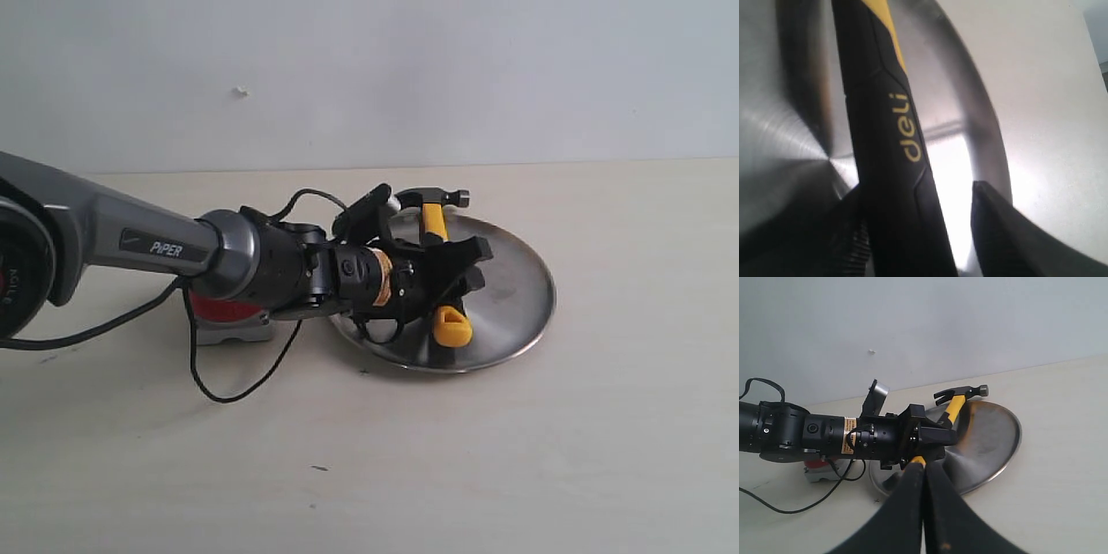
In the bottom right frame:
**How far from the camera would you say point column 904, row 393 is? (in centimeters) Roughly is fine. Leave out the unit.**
78

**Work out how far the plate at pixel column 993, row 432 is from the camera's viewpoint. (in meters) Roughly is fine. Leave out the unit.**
0.48

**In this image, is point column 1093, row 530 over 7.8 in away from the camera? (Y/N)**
Y

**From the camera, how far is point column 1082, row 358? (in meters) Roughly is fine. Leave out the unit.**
0.61

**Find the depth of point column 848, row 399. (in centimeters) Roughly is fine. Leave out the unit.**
90

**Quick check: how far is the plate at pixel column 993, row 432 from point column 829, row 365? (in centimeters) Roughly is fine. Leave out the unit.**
56

